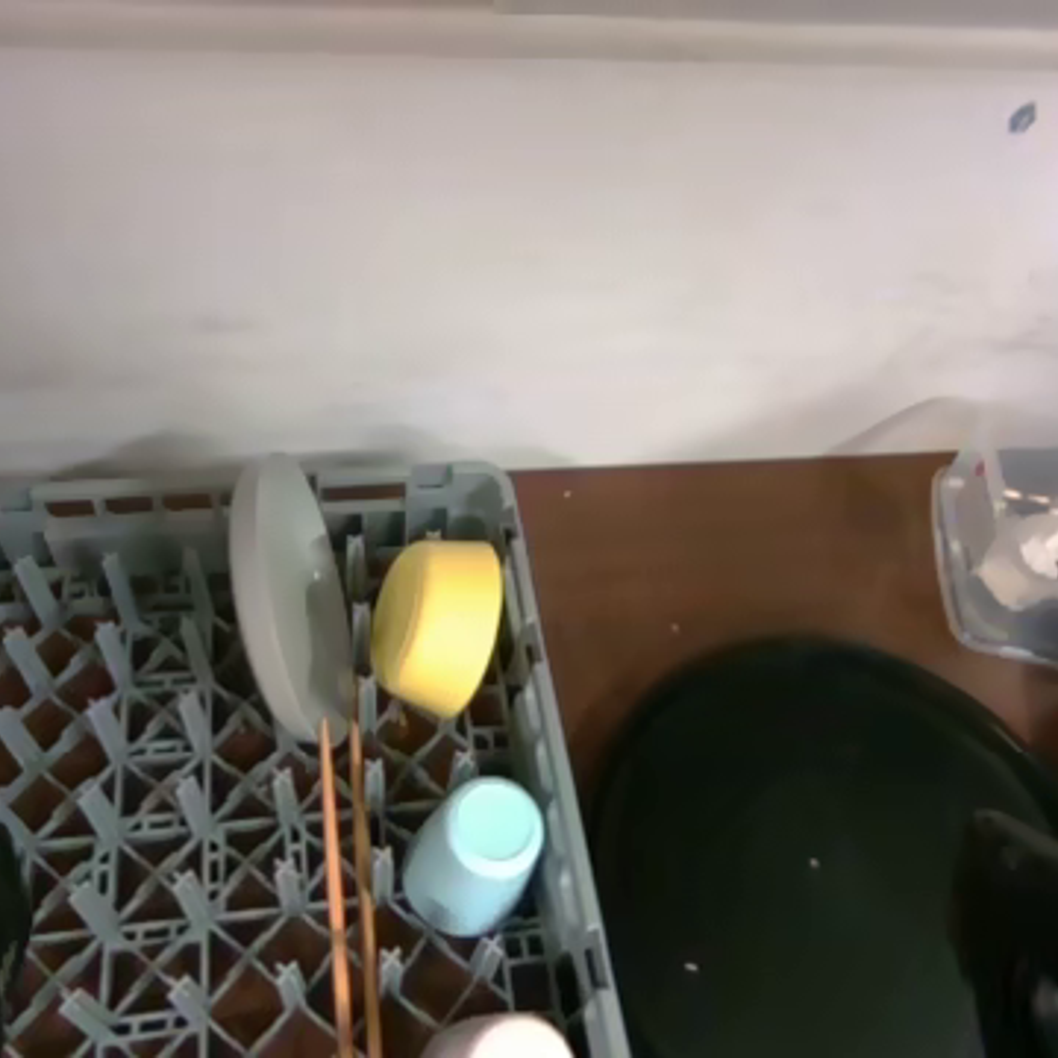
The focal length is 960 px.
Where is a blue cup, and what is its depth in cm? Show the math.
Pixel: (483, 833)
Edges: (434, 815), (520, 900)
Apparent size = √((520 - 434)² + (900 - 815)²) = 121 px
Physical size ≈ 7.1 cm
Depth = focal length × physical size / apparent size = 960 × 7.1 / 121 = 56.3 cm
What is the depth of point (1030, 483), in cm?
88.4
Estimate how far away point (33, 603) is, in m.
0.656
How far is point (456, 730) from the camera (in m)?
0.661
